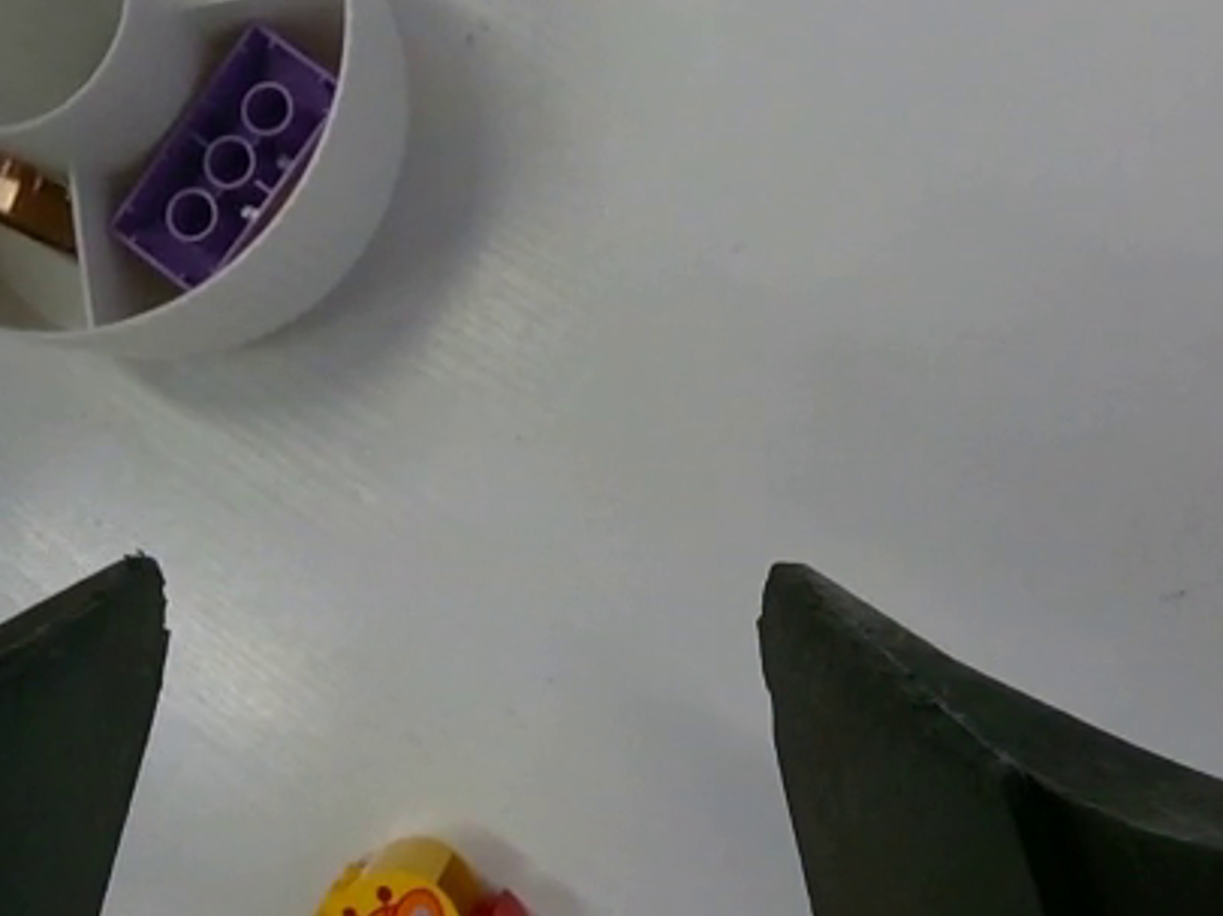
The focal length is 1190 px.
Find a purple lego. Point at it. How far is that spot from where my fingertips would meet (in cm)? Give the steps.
Where the fingertips would meet: pixel (457, 587), depth ≈ 14.9 cm
Purple lego: pixel (224, 167), depth ≈ 29.9 cm
Ahead = object depth − fingertip depth = 29.9 − 14.9 = 15.0 cm
Right of the fingertips ≈ -6.4 cm
Down from the fingertips ≈ -8.7 cm
Distance = √(ahead² + right² + down²) = √(15.0² + (-6.4)² + (-8.7)²) = 18.5 cm
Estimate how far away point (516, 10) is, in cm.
36.7
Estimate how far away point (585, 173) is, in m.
0.36
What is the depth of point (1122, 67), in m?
0.34
